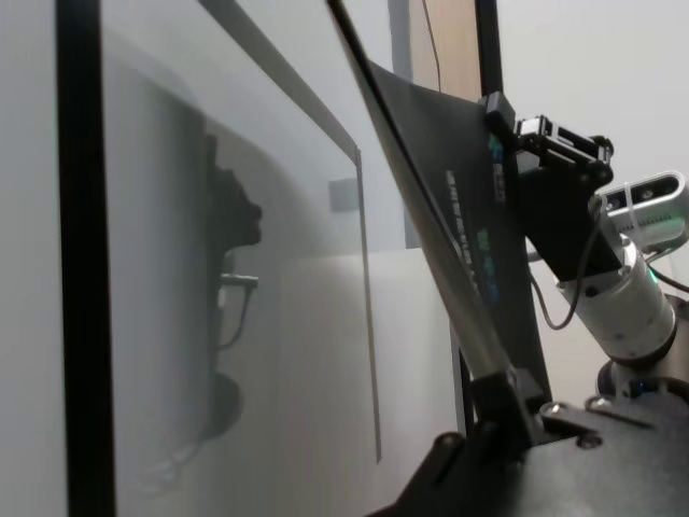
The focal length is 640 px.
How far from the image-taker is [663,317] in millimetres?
576

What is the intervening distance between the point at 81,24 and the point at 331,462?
24.2 cm

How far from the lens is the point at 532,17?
5.837 ft

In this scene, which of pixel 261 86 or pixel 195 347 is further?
pixel 261 86

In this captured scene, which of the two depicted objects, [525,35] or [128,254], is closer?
[128,254]

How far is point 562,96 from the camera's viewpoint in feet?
5.654

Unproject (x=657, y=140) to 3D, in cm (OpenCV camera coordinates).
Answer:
(75.3, -32.2, 161.4)

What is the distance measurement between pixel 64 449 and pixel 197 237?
8.3cm

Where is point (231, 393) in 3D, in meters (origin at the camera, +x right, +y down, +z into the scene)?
(-0.041, 0.041, 0.219)

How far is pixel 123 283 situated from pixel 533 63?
1.786 meters

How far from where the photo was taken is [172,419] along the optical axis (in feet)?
0.586

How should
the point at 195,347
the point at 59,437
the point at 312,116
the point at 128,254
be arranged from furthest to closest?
1. the point at 312,116
2. the point at 195,347
3. the point at 128,254
4. the point at 59,437

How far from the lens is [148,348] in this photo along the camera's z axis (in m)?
0.169

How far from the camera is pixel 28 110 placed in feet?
0.431

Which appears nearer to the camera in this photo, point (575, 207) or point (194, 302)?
point (194, 302)

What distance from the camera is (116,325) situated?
0.510ft

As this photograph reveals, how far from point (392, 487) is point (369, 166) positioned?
0.812 ft

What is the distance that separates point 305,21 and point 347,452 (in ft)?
0.783

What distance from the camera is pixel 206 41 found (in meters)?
0.220

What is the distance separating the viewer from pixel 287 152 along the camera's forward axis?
0.302 m

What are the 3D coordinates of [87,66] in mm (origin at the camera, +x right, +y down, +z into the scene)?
(-62, -48, 152)

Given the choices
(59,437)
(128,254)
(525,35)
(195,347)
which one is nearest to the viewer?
(59,437)

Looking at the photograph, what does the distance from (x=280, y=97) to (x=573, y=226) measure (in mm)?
293
